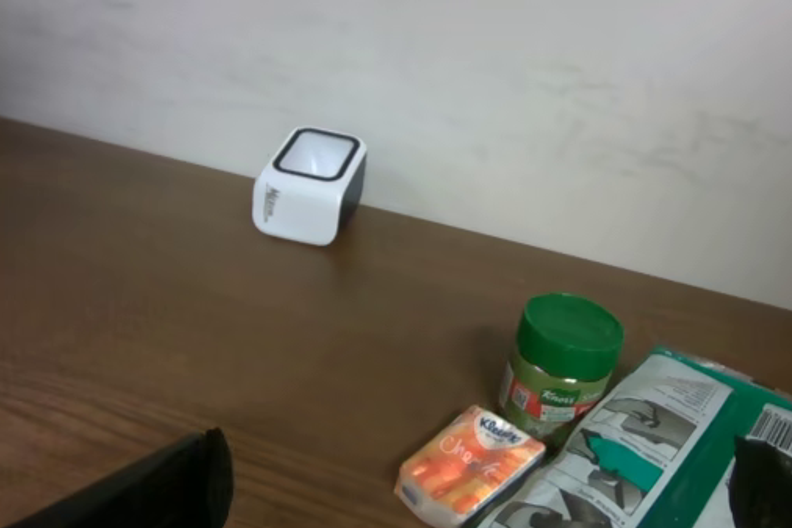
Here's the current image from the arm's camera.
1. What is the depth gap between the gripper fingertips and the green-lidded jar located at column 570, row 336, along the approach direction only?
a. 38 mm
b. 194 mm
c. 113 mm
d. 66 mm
b
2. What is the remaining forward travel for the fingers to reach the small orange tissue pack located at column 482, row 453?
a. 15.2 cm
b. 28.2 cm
a
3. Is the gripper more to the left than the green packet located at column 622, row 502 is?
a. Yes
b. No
a
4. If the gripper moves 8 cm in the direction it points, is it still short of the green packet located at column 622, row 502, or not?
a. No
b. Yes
b
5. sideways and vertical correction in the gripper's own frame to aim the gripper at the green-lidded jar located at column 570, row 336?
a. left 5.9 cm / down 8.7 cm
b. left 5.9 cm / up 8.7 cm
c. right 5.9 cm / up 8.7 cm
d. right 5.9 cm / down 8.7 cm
d
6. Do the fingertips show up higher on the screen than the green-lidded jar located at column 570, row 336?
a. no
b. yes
a
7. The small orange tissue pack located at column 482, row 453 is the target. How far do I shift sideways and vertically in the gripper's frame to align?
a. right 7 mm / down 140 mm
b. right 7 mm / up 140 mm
a
